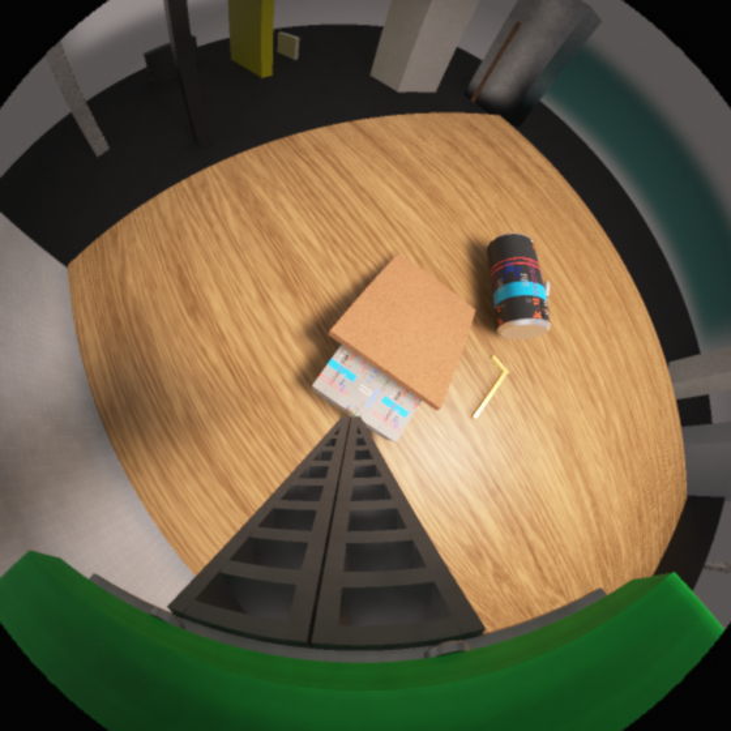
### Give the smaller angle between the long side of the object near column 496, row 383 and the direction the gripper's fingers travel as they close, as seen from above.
44°

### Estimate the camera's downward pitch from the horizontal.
75°

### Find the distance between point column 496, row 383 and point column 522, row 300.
9.8 cm

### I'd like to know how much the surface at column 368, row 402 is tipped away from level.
0°

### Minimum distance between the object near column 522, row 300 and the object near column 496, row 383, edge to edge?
2.5 cm

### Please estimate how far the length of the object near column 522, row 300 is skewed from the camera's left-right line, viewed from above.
87°

